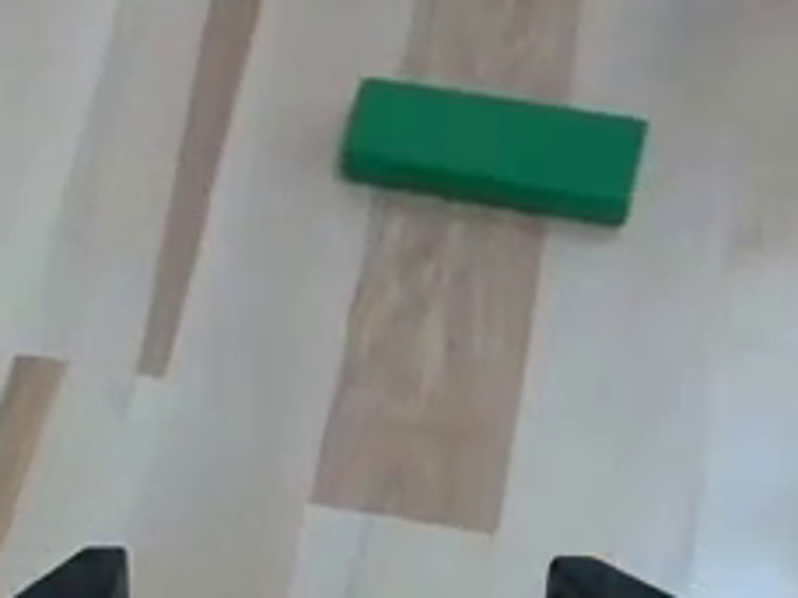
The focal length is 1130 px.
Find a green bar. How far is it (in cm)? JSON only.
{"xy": [491, 148], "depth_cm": 28.6}
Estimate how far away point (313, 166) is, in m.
0.309
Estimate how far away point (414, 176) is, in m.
0.293
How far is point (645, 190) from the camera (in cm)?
29.0
